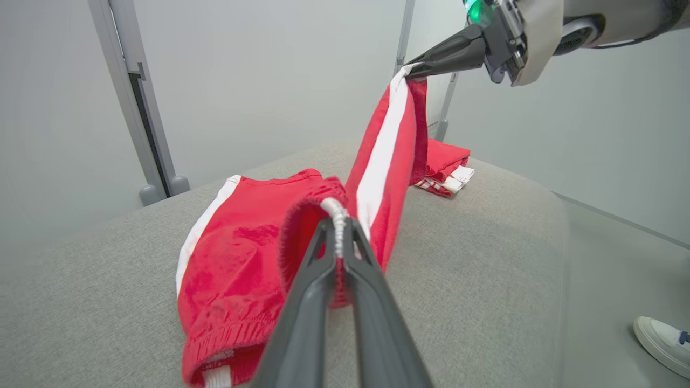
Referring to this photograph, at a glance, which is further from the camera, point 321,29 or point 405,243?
point 321,29

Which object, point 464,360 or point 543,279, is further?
point 543,279

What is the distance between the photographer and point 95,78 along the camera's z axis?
1.539 ft

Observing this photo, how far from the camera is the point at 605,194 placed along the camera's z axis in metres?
0.948

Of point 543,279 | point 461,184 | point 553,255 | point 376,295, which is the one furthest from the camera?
point 461,184

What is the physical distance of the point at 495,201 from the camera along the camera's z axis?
1.435 feet

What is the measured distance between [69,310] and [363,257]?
0.277 meters

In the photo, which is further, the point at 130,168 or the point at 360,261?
the point at 130,168

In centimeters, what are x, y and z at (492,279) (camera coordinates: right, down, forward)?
(16.8, 8.3, 29.8)

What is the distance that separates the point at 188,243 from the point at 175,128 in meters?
0.471

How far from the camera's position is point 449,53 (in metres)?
0.269

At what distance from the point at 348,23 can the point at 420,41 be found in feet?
1.663

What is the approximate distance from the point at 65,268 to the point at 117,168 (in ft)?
1.313

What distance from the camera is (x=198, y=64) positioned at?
0.596m

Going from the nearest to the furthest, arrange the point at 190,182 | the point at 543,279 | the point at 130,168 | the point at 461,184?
the point at 543,279 < the point at 461,184 < the point at 130,168 < the point at 190,182

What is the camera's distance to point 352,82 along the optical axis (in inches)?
40.45

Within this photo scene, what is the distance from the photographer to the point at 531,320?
26.0 cm

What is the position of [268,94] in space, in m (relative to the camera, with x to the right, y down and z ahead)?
(-0.221, -0.326, 0.769)

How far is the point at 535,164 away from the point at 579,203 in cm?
22.0

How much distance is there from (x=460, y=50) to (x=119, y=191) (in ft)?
2.322

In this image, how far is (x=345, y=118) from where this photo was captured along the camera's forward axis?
3.559 ft

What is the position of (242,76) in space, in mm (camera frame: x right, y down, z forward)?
(-266, -340, 688)

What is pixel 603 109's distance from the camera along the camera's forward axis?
0.871m
